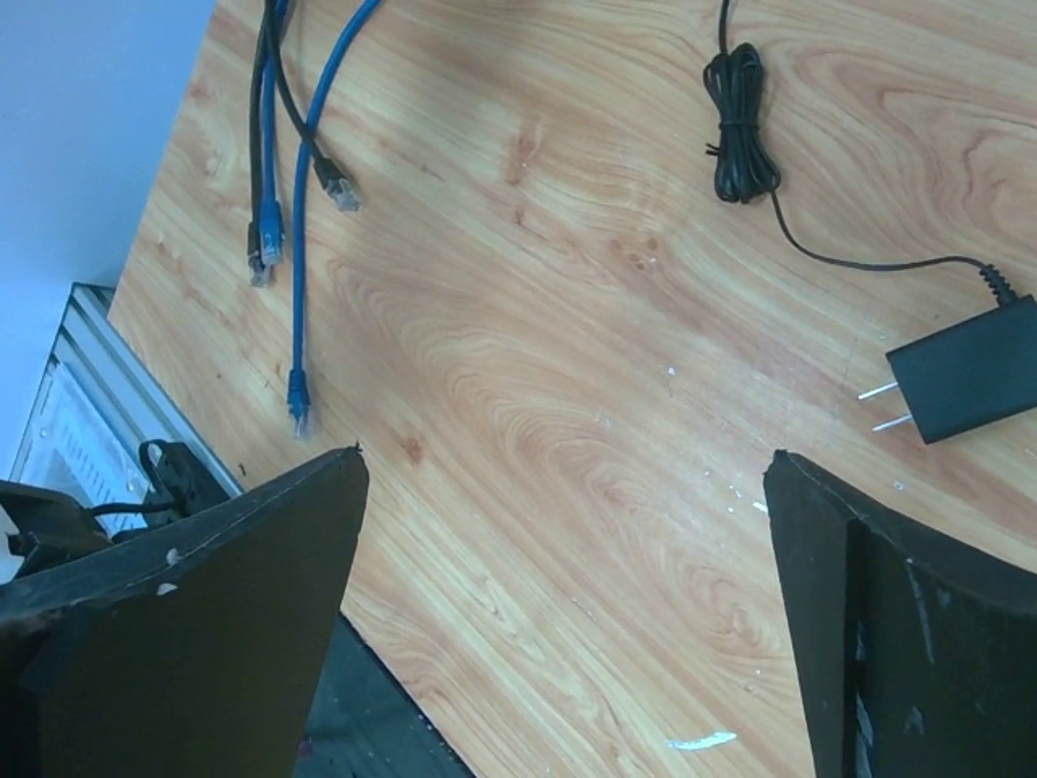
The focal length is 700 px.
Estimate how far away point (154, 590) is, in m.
0.079
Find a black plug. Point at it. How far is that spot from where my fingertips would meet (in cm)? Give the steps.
Where the fingertips would meet: pixel (556, 469), depth ≈ 14.9 cm
Black plug: pixel (979, 371), depth ≈ 22.6 cm
Forward = object depth - fingertip depth = 22.6 - 14.9 = 7.7 cm
Right of the fingertips ≈ 13.5 cm
Down from the fingertips ≈ -2.2 cm
Total distance = sqrt(forward^2 + right^2 + down^2) = sqrt(7.7^2 + 13.5^2 + (-2.2)^2) = 15.7 cm
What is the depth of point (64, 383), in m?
0.601
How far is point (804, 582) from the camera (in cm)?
11.9
